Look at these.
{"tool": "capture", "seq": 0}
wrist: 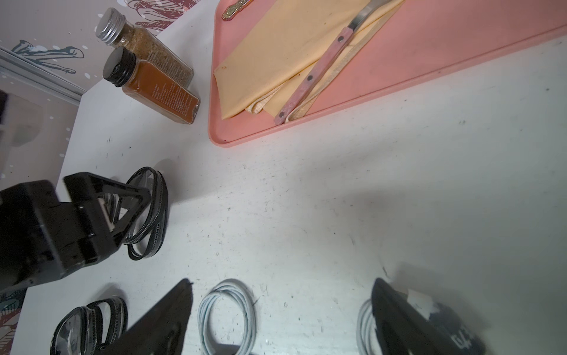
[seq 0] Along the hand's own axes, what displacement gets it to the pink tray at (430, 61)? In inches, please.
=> right 5.0, then up 3.7, then forward 5.2
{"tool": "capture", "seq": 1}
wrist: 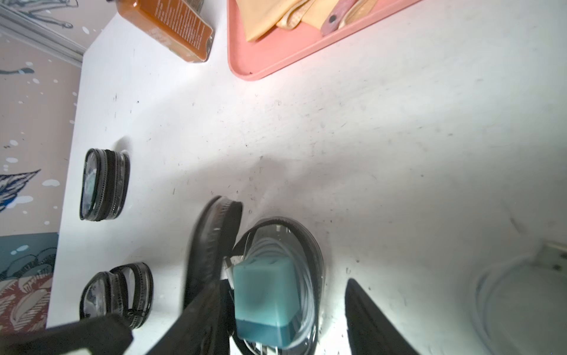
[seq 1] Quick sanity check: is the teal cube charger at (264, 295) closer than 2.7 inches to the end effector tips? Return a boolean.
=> true
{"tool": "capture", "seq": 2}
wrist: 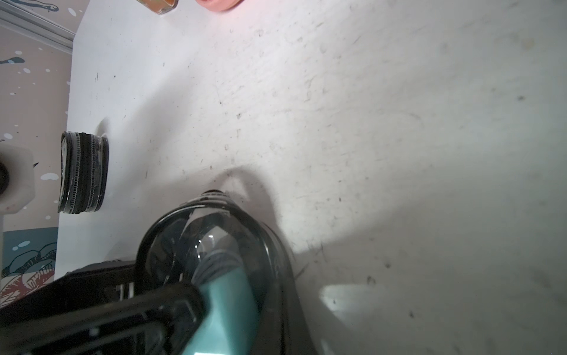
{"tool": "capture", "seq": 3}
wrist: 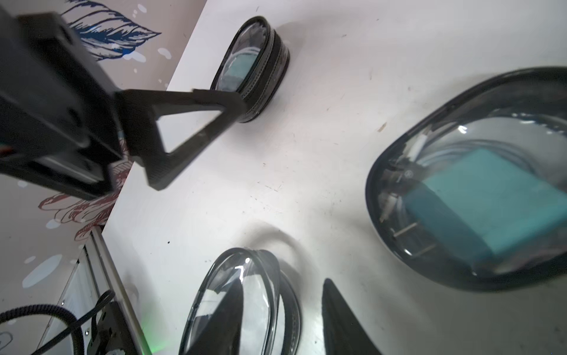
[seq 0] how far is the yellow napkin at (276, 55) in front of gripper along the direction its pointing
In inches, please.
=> 8.6
